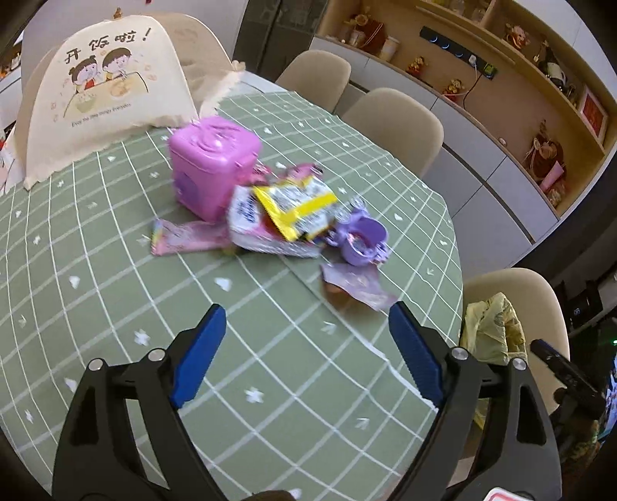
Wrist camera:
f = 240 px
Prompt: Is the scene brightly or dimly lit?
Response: Brightly lit

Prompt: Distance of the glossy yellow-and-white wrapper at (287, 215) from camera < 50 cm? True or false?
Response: True.

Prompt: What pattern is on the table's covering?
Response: White crossing lines with small white shapes

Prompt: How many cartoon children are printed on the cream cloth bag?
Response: There are two cartoon children on the bag.

